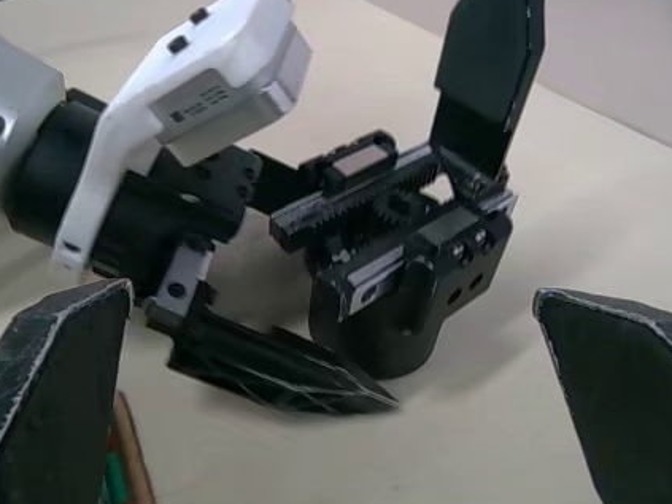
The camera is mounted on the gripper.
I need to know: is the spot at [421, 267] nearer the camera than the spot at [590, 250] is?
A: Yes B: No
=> A
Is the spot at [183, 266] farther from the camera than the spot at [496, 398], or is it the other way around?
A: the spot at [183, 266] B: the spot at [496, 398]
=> B
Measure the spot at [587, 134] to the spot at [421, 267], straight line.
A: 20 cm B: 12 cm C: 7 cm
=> A
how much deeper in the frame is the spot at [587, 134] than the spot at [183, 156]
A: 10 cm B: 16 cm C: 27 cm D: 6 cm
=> B
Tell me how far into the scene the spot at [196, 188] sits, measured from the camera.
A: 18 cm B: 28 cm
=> A
